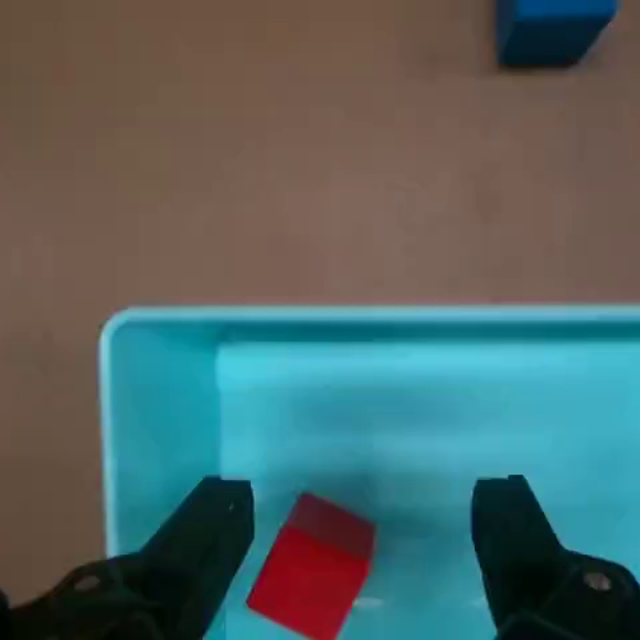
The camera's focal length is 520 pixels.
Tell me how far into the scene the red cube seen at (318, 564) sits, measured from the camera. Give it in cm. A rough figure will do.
That's 25 cm.
